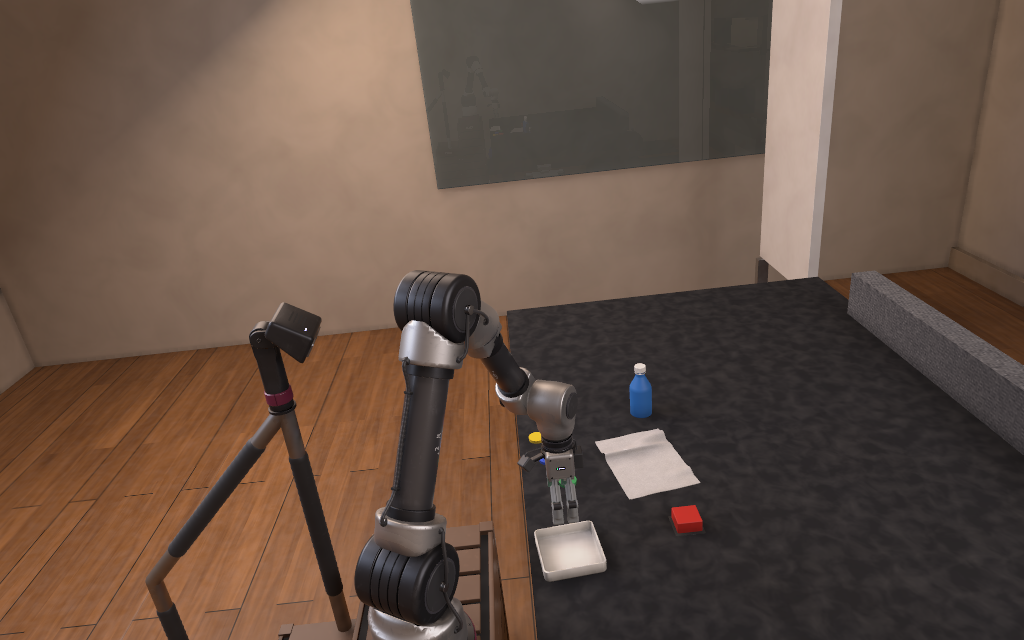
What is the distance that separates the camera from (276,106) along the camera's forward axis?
3.965 m

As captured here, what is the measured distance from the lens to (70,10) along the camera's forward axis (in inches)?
146.34

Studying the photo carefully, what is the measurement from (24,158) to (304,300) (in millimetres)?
1784

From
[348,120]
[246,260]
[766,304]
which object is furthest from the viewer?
[246,260]

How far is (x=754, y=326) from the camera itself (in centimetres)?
233.2

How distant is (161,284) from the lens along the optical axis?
4374mm

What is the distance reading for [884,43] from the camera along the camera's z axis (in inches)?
156.38

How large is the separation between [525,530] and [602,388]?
0.886 m

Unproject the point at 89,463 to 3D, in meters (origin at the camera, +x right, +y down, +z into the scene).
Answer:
(-2.118, 0.719, 3.415)

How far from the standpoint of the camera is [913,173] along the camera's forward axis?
4296 mm

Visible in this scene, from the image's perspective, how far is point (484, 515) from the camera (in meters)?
2.761

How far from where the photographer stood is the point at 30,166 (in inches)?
159.11

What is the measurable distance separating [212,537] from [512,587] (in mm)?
1301

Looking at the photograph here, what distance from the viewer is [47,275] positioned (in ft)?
14.163

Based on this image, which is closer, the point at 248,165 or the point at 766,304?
the point at 766,304

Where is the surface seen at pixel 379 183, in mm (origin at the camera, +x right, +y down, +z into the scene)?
(-812, -836, 4173)

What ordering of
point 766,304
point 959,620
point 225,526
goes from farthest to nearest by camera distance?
point 225,526 > point 766,304 > point 959,620

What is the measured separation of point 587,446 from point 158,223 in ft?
11.556

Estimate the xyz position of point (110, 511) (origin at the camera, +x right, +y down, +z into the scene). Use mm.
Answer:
(-1790, 854, 3036)

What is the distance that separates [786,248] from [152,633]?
10.576 feet

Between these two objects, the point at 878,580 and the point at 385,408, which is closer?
the point at 878,580

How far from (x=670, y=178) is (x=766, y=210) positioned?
738 mm
